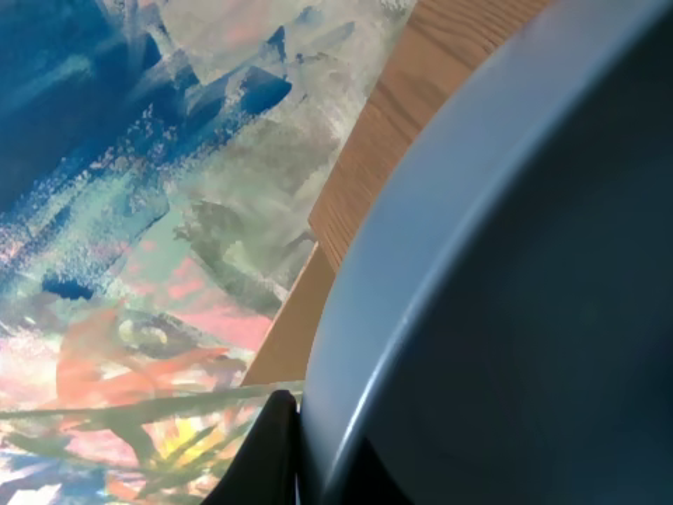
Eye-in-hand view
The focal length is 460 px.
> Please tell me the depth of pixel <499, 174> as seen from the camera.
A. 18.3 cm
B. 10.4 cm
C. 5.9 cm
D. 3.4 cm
C. 5.9 cm
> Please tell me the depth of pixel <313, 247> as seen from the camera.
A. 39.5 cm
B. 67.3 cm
B. 67.3 cm
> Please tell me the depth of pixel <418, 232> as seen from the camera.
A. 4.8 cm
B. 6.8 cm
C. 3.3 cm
B. 6.8 cm
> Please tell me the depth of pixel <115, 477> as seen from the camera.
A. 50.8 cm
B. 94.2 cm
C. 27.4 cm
B. 94.2 cm
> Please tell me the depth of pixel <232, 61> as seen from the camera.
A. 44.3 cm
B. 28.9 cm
A. 44.3 cm
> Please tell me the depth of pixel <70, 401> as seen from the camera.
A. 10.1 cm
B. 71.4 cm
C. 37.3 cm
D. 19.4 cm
B. 71.4 cm
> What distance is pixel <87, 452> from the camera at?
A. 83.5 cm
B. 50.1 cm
A. 83.5 cm
